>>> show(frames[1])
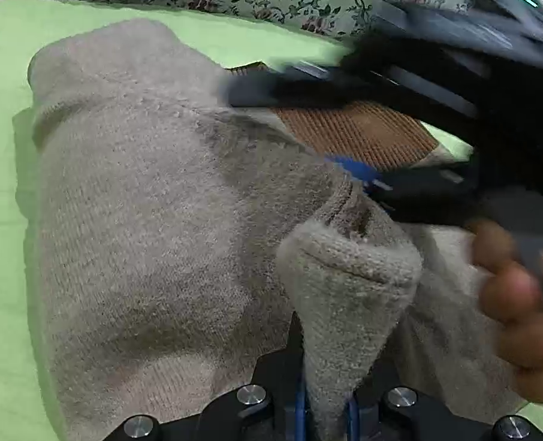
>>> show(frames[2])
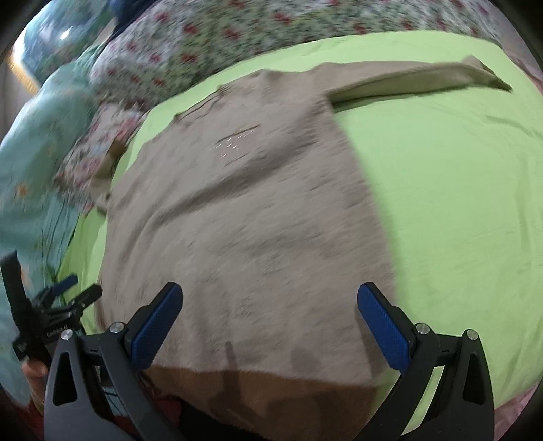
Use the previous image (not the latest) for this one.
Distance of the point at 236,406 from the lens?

The point at 236,406 appears at a camera distance of 7cm.

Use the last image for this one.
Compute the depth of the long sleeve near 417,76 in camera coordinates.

Seen from the camera, the long sleeve near 417,76 lies at a depth of 17cm.

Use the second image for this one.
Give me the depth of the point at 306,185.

From where the picture was taken, the point at 306,185 is about 20cm away.

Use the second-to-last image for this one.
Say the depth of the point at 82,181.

Looking through the camera, the point at 82,181 is about 14cm away.

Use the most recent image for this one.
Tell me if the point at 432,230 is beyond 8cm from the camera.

Yep

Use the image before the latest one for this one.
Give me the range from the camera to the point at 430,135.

The range from the camera to the point at 430,135 is 31cm.

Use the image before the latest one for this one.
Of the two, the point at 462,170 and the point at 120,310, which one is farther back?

Out of the point at 462,170 and the point at 120,310, the one further from the camera is the point at 462,170.

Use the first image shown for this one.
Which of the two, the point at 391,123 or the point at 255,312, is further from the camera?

Of the point at 391,123 and the point at 255,312, the one sitting further away is the point at 391,123.

